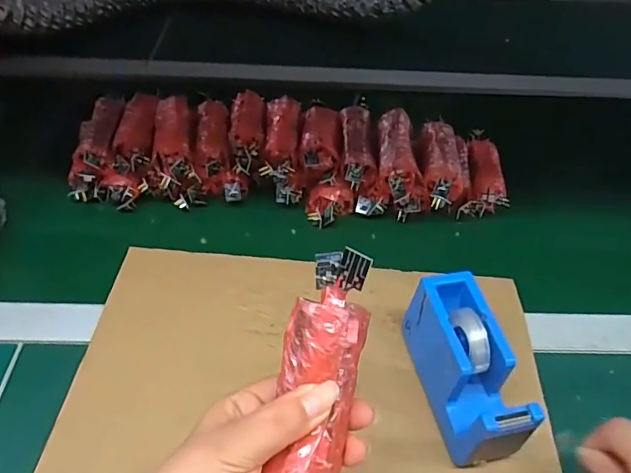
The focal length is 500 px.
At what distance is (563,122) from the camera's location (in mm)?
1175

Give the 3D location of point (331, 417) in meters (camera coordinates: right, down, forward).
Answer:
(0.008, 0.086, 0.236)

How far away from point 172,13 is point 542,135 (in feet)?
2.794

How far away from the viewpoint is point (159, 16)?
0.903 m

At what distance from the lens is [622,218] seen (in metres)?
1.085

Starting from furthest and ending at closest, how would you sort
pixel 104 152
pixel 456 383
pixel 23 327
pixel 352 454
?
pixel 104 152
pixel 23 327
pixel 456 383
pixel 352 454

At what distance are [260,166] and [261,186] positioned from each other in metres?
0.036

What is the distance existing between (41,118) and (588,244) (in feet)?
3.719

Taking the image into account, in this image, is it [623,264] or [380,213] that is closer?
[380,213]

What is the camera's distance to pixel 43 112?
2.810ft

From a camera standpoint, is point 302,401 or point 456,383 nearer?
point 302,401

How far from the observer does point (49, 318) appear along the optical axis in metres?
0.498

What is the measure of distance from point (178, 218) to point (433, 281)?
32.4cm

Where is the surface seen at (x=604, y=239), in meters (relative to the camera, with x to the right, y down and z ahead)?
(0.640, 0.007, 1.097)

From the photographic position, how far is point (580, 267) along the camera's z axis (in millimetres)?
1112

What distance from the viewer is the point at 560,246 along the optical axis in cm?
114.6

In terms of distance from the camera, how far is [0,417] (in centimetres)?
39.7

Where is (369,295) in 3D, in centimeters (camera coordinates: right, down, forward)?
(5.3, 5.7, 48.4)

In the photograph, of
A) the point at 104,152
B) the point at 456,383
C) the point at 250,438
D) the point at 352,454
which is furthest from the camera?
the point at 104,152

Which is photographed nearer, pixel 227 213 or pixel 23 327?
pixel 23 327

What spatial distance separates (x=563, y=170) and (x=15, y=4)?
115.5 centimetres

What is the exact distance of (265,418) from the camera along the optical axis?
22.6 cm

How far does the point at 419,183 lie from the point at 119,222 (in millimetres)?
349
